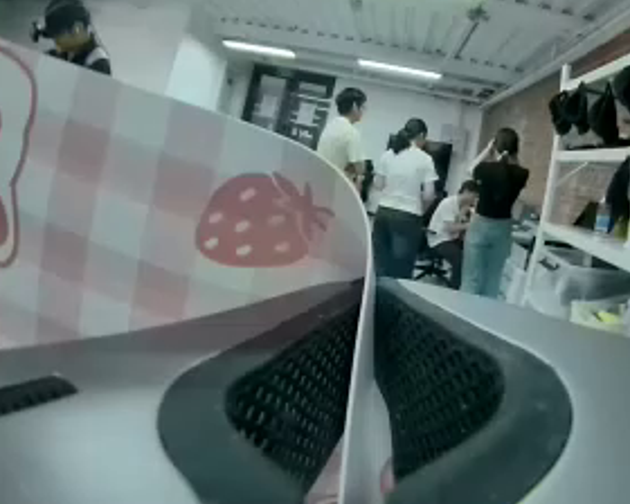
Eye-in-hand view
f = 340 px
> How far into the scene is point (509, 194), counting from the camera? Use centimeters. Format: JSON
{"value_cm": 208.1}
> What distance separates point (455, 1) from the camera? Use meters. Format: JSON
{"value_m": 2.329}
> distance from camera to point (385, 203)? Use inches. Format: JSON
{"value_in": 95.8}
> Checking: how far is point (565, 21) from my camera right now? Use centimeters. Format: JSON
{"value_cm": 203.9}
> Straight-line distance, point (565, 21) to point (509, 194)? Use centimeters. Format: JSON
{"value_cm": 186.1}
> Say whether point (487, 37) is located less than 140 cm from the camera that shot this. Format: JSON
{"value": false}
